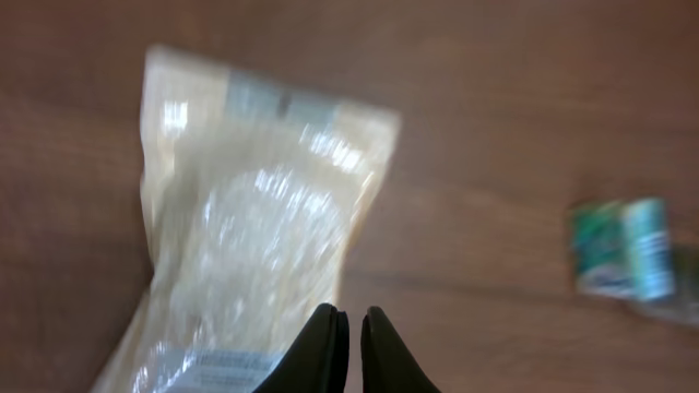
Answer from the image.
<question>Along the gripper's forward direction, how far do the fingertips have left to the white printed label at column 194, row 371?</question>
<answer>Approx. 59 mm.</answer>
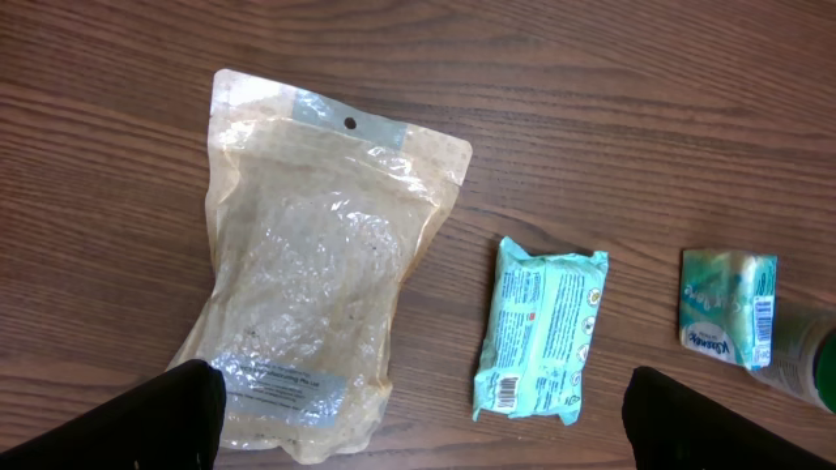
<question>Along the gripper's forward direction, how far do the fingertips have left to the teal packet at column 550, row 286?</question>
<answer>Approx. 166 mm.</answer>
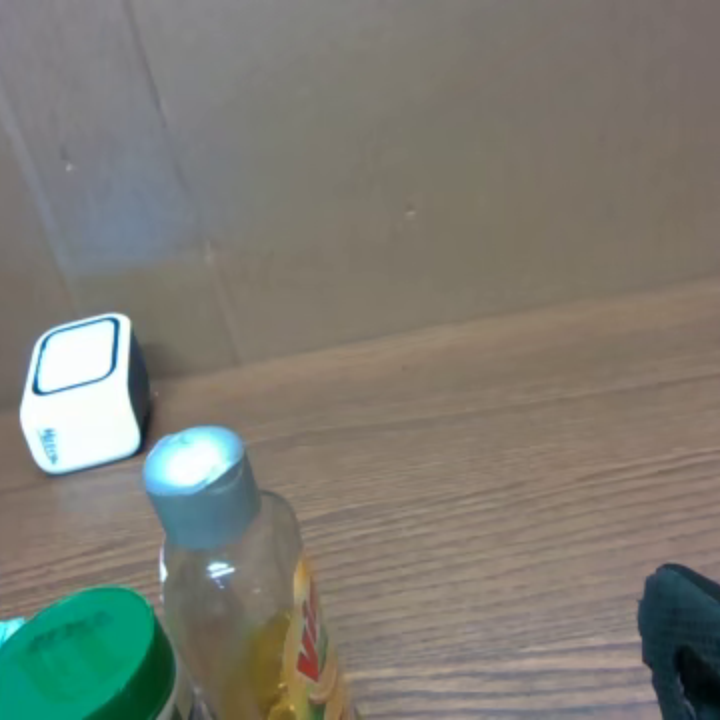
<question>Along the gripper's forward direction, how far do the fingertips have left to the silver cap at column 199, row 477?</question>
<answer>Approx. 80 mm.</answer>
